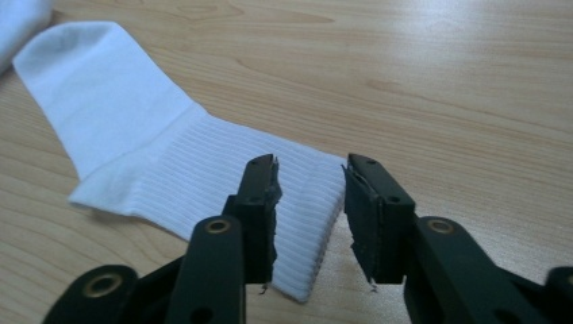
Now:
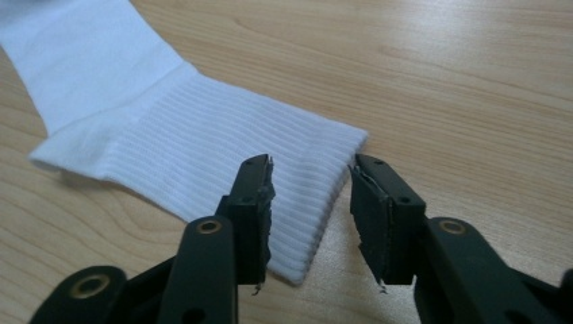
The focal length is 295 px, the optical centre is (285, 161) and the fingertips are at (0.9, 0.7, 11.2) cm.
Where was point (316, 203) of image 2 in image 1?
[316, 230]
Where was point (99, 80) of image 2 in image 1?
[119, 123]
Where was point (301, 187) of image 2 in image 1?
[303, 217]
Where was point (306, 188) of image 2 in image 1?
[306, 217]
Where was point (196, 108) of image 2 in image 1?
[207, 147]
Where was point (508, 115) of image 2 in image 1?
[483, 140]
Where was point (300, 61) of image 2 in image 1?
[297, 97]
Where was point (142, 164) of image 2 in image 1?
[163, 200]
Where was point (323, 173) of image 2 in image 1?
[321, 204]
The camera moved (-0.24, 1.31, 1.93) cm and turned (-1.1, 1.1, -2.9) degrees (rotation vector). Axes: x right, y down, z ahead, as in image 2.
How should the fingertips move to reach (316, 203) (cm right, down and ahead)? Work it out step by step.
In image 1: (316, 230)
Lens distortion: small
With the camera's turn undone = (316, 230) rotated by (1.1, -1.1, 2.9) degrees = (307, 225)
Disparity in y = 225 − 203 = 22 px
Pixels from centre = 225 − 161 = 64 px
Depth = (focal length × move down − pixels from centre × move ahead) ÷ disparity = (295 × 1.31 − 64 × 1.93) ÷ 22 = (386.45 − 123.52) ÷ 22 = 262.93 ÷ 22 = 12.0 cm
Right of the camera = (x − centre x) × depth ÷ focal length = (316 − 285) × 12.0 ÷ 295 = 1.3 cm
Down from the camera = (y − centre y) × depth ÷ focal length = (203 − 161) × 12.0 ÷ 295 = 1.7 cm
Offset = (right, down, depth) − fingertips = (1.3, 1.7, 12.0) − (0.9, 0.7, 11.2) = (0.4, 1.0, 0.8) cm
Is that point where the fingertips would close? maybe
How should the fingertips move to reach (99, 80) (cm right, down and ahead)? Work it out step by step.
In image 1: (119, 123)
Lens distortion: small
With the camera's turn undone = (119, 123) rotated by (1.1, -1.1, 2.9) degrees = (113, 108)
Disparity in y = 108 − 80 = 28 px
Pixels from centre = 108 − 161 = -53 px
Depth = (focal length × move down − pixels from centre × move ahead) ÷ disparity = (295 × 1.31 − (-53) × 1.93) ÷ 28 = (386.45 − (-102.29)) ÷ 28 = 488.74 ÷ 28 = 17.5 cm
Right of the camera ≈ -11.2 cm
Down from the camera ≈ -4.9 cm
Offset = (right, down, depth) − fingertips = (-11.2, -4.9, 17.5) − (0.9, 0.7, 11.2) = (-12.1, -5.6, 6.3) cm
Is that point where the fingertips would close? no
